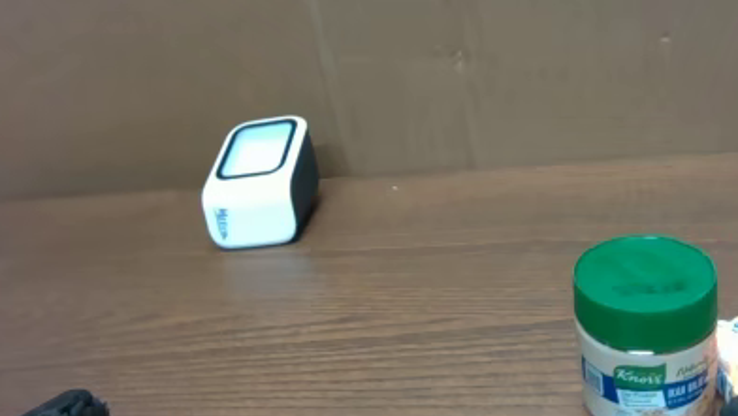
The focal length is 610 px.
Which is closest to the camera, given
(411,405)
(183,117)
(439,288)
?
(411,405)

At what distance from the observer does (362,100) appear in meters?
0.655

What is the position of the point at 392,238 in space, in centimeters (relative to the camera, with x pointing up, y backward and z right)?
(-2.7, -54.3, 2.2)

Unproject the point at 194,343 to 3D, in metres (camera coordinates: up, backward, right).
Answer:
(-0.101, -0.470, -0.128)

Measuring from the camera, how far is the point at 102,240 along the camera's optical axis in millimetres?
699

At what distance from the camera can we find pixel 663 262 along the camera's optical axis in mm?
280

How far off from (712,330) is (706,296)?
0.020m

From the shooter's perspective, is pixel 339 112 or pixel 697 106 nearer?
pixel 697 106

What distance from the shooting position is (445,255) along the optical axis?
0.498 meters

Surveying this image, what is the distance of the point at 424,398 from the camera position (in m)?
0.358

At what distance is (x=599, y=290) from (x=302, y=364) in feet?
0.707

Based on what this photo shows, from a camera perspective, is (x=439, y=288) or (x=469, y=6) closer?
(x=439, y=288)

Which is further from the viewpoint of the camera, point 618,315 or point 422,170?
point 422,170

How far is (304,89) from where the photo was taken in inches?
26.65

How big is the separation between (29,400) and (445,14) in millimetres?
464

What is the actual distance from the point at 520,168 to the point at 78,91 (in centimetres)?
56.9

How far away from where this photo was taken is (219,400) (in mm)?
404

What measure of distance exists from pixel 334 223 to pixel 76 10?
42.3 cm

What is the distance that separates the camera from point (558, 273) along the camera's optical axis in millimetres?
435

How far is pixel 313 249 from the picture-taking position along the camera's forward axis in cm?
56.0

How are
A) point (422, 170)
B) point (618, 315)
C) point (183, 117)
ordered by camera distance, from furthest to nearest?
point (183, 117), point (422, 170), point (618, 315)

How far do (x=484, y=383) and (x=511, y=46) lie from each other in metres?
0.338

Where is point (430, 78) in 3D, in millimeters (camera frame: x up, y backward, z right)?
(131, -614, 63)
